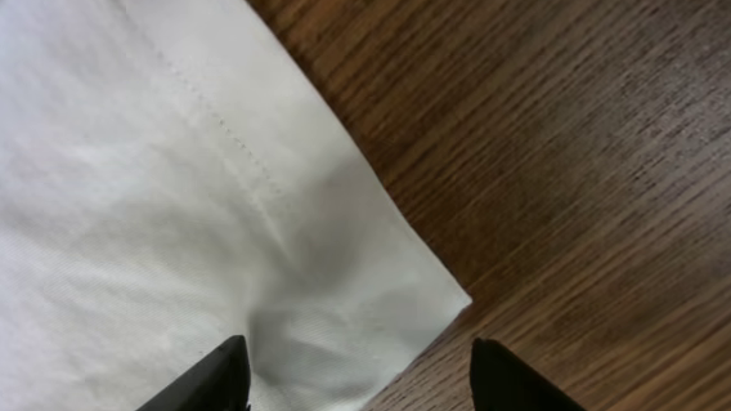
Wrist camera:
Between the spot at <250, 335> and the spot at <671, 53>, the one that comes first in depth is the spot at <671, 53>.
The estimated depth of the spot at <376, 251> from the camera is 10 cm.
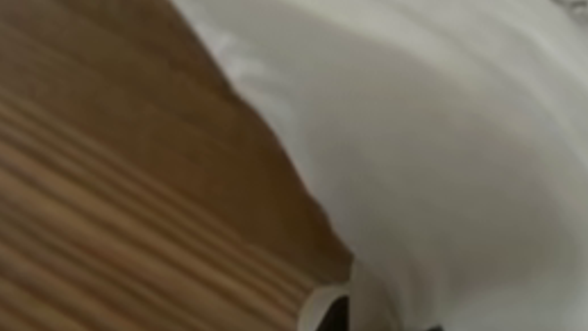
The estimated depth of the spot at <491, 55> from the camera is 27 cm.
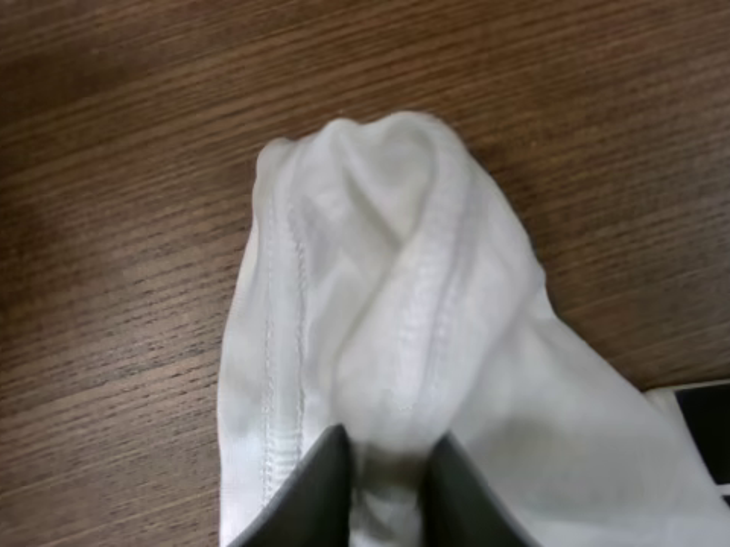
The estimated depth of the spot at <6, 148> from the camera is 13 cm.
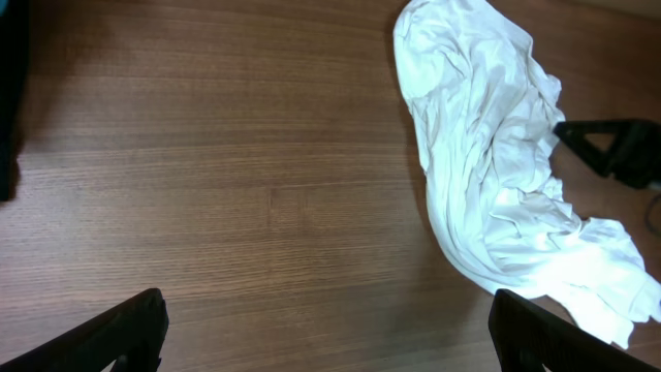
The estimated depth of the spot at <351, 94> from the camera is 37 cm.
